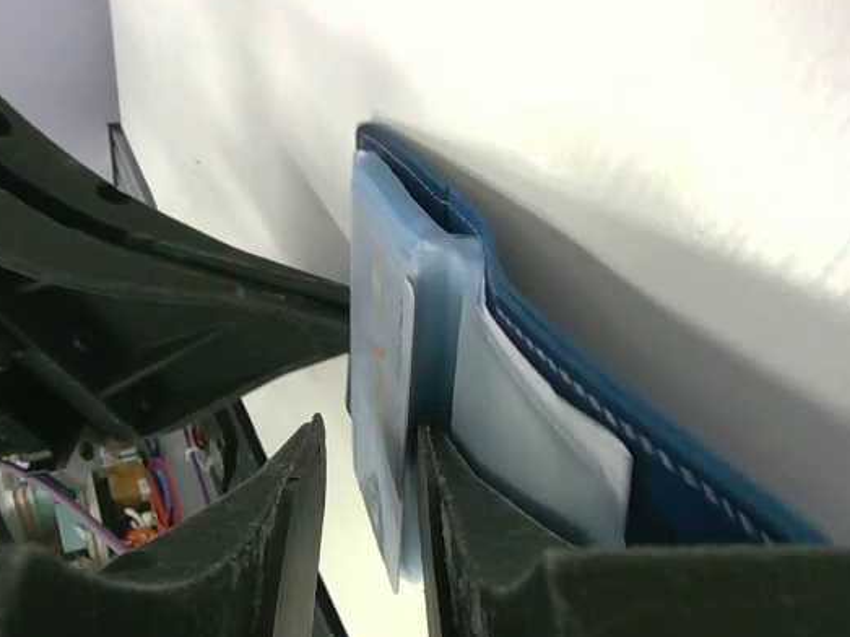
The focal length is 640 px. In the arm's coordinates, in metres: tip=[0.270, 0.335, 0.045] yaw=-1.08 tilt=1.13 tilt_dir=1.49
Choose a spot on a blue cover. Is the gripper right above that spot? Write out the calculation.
Blue cover: pixel (689, 498)
Spot straight below the gripper: (393, 429)
Gap right in the image ~ 0.073 m
Gap up in the image ~ 0.021 m (measured in the arm's xy plane; from this camera angle, the point appears below the landing spot)
Image right, in the arm's axes = (cos(yaw), sin(yaw)) = (cos(-1.08), sin(-1.08)) = (0.471, -0.882)
Image up, in the arm's axes = (-sin(yaw), cos(yaw)) = (0.882, 0.471)
Move = gap right * image right + gap up * image up = 0.073 * (0.471, -0.882) + 0.021 * (0.882, 0.471) = (0.053, -0.054) m
Goal = tip + move = (0.270, 0.335) + (0.053, -0.054) = (0.323, 0.281) m
Length of the move = sqrt(0.053**2 + (-0.054)**2) = 0.076 m
Lined up (within 0.02 m)? 0.076 >= 0.02, so no
